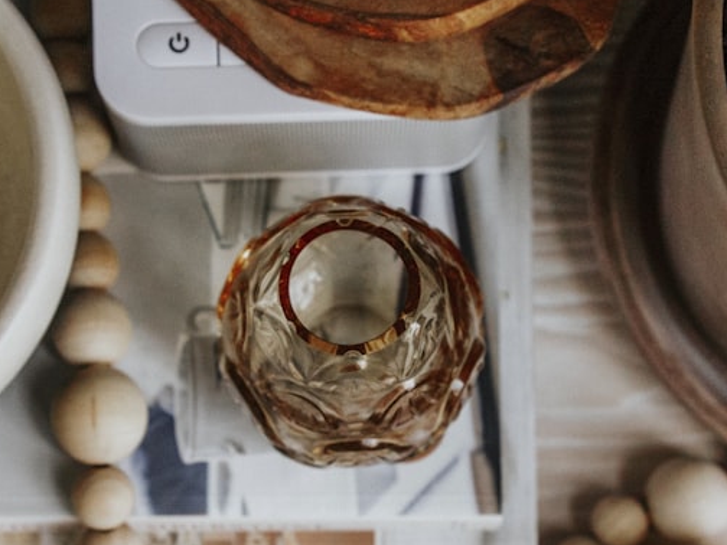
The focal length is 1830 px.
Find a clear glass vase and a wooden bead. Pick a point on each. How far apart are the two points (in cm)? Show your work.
Clear glass vase: pixel (352, 333), depth ≈ 53.2 cm
Wooden bead: pixel (100, 415), depth ≈ 51.4 cm
Offset in the image plane ≈ 7.5 cm
Depth offset = 53.2 - 51.4 = 1.8 cm
Total distance = sqrt(offset in the image plane^2 + depth offset^2) = sqrt(7.5^2 + 1.8^2) = 7.7 cm
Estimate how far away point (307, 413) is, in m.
0.498
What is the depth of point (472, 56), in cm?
46.9
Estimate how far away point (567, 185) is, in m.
0.566
